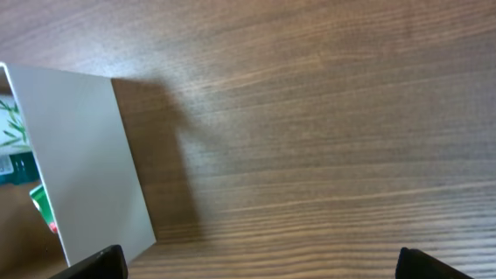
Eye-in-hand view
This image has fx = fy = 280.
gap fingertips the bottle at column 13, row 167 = 13.0 inches
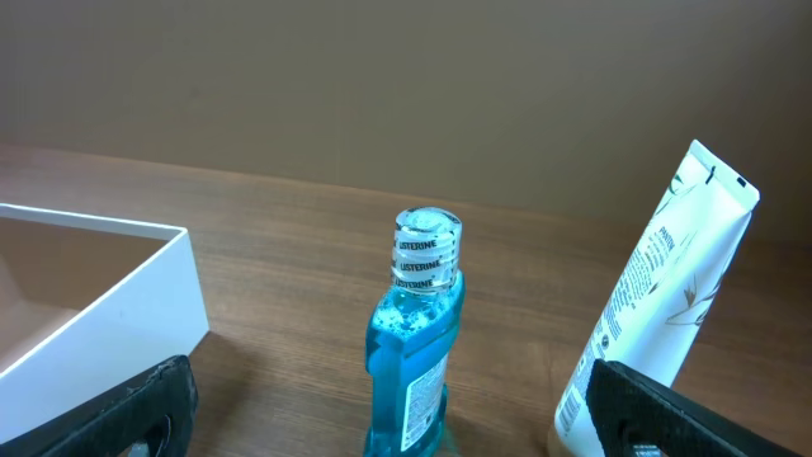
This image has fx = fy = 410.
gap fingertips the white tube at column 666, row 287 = 5.9 inches
